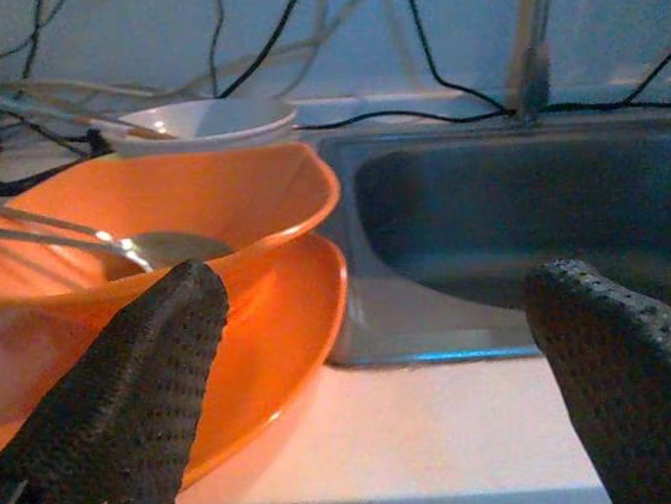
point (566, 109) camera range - 25 in
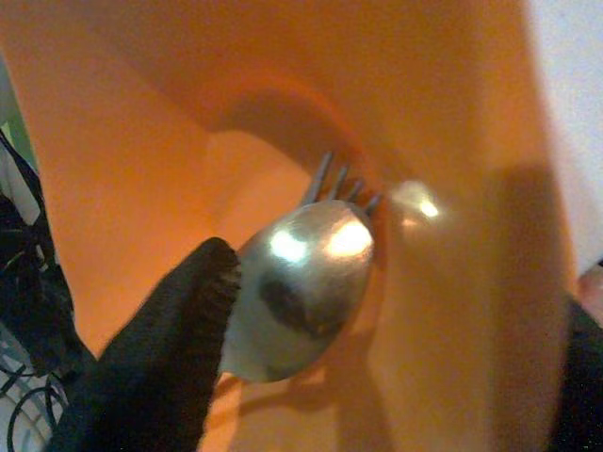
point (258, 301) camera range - 4 in
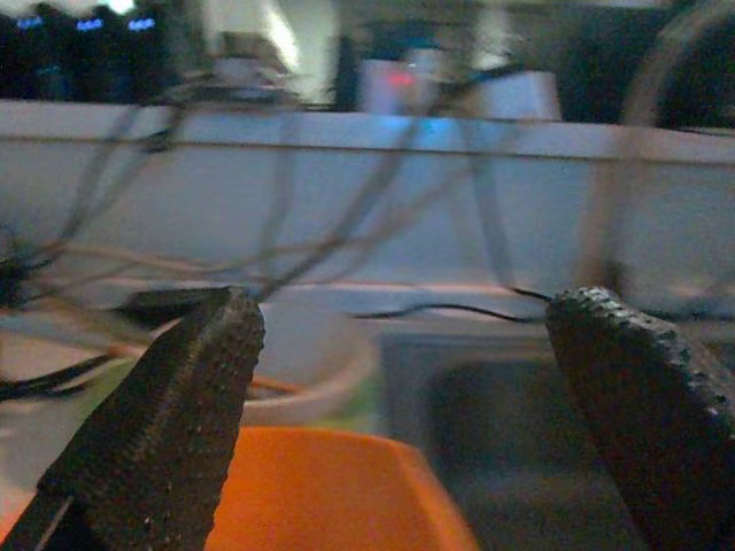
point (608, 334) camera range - 3 in
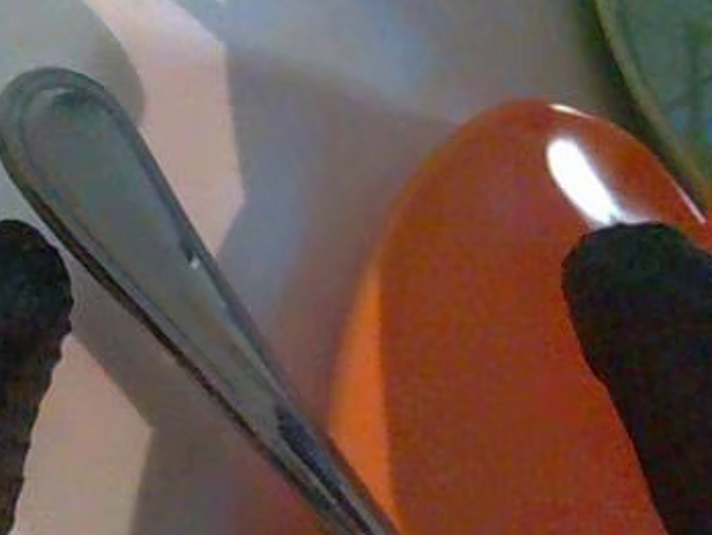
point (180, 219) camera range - 5 in
